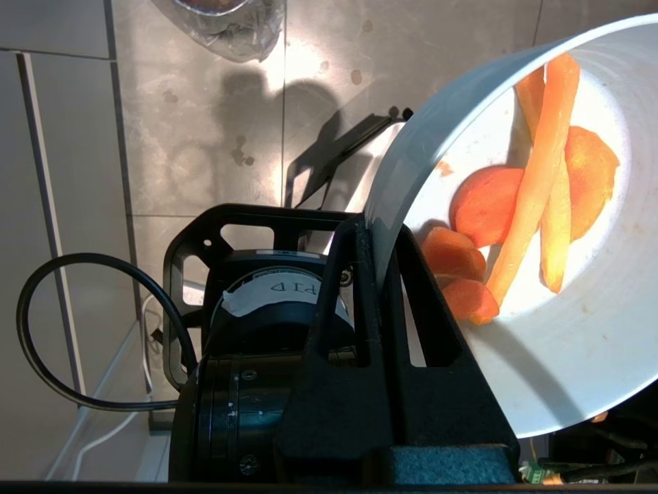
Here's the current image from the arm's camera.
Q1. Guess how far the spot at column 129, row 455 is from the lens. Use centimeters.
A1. 102.2 centimeters from the camera.

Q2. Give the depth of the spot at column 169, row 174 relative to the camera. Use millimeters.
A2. Somewhere near 1070 millimeters.

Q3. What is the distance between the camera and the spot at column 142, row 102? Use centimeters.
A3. 101.0 centimeters from the camera.

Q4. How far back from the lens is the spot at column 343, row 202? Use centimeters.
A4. Somewhere near 100.0 centimeters.

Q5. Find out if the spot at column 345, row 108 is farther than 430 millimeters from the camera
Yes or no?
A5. Yes

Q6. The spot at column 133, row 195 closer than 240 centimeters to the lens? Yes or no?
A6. Yes

